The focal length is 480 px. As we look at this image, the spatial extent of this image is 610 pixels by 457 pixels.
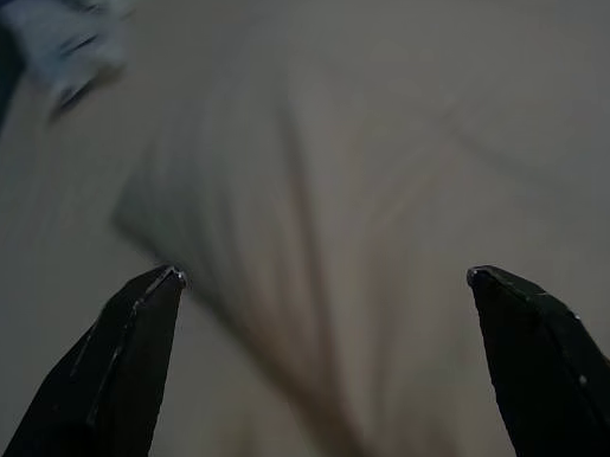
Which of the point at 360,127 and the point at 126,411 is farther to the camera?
the point at 360,127

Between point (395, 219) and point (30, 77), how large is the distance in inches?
27.38

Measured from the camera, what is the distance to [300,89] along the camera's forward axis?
0.352 m

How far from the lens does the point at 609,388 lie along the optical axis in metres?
0.071

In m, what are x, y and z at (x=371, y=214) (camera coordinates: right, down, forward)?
(0.039, -0.008, 0.290)

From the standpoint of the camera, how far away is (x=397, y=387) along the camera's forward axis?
0.250 meters

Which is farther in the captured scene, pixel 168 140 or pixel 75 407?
pixel 168 140

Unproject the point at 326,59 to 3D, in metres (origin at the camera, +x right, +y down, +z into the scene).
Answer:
(0.016, -0.128, 0.365)

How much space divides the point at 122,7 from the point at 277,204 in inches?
25.57

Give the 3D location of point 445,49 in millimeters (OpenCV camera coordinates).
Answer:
(101, -130, 351)

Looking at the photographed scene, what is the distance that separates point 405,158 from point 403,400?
14.3cm

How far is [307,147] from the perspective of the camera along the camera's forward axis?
1.064ft

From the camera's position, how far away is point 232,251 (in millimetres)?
334

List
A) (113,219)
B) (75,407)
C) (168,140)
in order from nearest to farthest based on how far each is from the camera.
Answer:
(75,407) → (168,140) → (113,219)

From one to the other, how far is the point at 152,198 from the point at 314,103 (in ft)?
0.552

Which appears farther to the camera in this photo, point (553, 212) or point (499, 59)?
point (499, 59)

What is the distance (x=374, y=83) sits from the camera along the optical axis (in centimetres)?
33.9

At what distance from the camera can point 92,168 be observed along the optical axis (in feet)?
1.863

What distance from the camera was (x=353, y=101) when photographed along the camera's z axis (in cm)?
33.4

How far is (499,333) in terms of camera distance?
99 mm

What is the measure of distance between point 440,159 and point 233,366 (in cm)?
21.6

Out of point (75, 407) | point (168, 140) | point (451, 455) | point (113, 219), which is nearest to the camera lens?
point (75, 407)

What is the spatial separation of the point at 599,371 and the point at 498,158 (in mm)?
231
